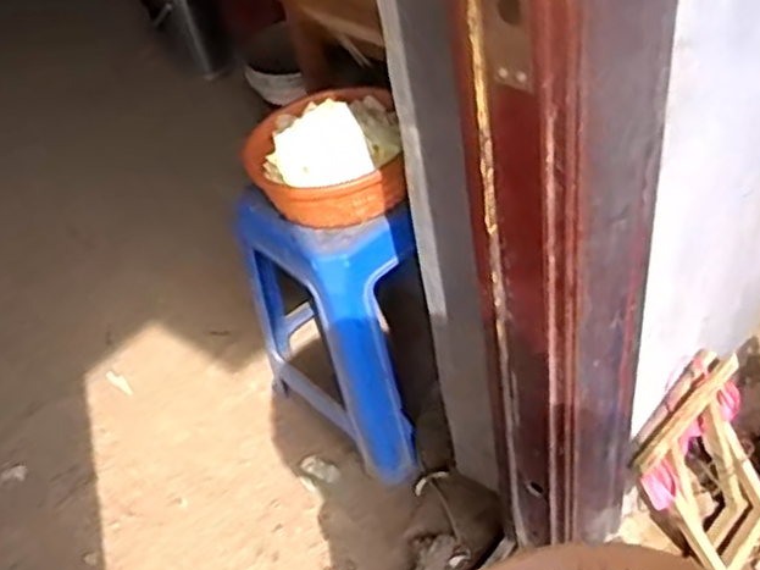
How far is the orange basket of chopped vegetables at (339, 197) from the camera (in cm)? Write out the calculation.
Endpoints: (242, 162), (404, 163)
Real size ≈ 25.0 cm
Size in the image = √((404 - 242)² + (163 - 162)²) = 162 px
Focal length ≈ 840 px
Distance from the camera = focal length · real size / size in the image = 840 · 25.0 / 162 = 129.6 cm
